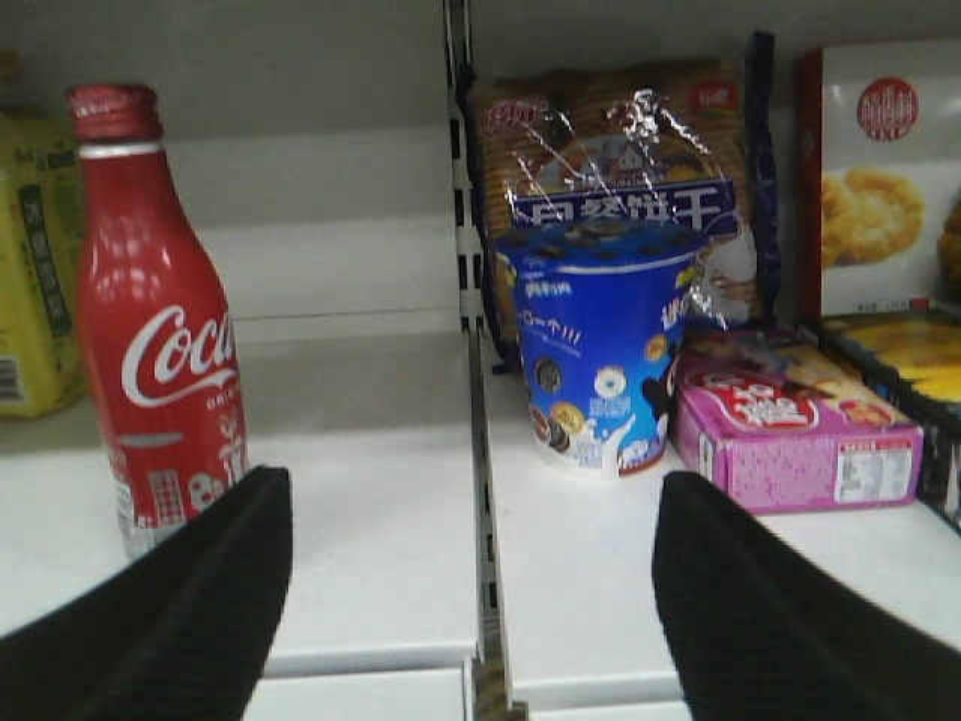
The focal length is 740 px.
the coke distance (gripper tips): 17 cm
